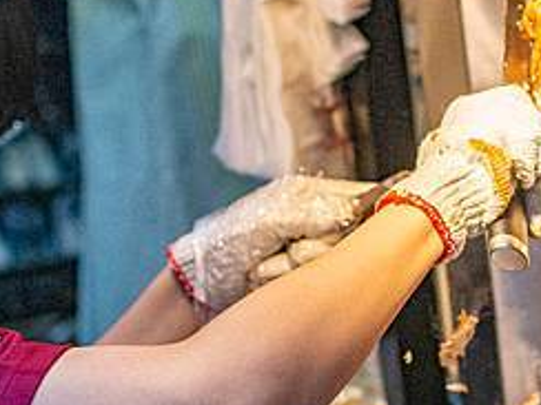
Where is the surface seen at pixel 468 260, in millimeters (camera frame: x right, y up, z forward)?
(367, -106, 3308)

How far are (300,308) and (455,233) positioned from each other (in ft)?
1.07

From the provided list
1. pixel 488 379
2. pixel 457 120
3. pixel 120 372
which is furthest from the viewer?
pixel 488 379

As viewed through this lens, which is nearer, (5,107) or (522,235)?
(522,235)

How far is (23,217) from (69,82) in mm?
304

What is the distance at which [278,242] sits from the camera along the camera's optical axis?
272 cm

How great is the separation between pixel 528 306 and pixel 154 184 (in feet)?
3.39

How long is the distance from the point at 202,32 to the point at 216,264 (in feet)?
4.04

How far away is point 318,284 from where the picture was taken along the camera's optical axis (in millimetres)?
2045

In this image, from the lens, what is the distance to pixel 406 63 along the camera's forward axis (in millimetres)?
3664

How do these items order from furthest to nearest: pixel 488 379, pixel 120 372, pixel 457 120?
pixel 488 379 → pixel 457 120 → pixel 120 372

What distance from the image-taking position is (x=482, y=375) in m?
3.40

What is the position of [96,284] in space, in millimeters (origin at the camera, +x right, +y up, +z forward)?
(-377, -178, 3924)

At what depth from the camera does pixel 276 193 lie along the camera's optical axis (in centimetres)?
272

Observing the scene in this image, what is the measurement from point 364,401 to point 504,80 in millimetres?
1359

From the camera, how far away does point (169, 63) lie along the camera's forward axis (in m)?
3.89

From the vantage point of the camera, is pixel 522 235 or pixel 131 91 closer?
pixel 522 235

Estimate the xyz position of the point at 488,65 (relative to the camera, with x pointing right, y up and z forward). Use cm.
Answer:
(38, 24, 316)

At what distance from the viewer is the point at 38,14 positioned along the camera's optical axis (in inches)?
149

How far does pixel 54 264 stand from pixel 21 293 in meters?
0.10

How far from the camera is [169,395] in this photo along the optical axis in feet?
6.37

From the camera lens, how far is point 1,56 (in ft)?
12.2

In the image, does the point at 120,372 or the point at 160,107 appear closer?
the point at 120,372
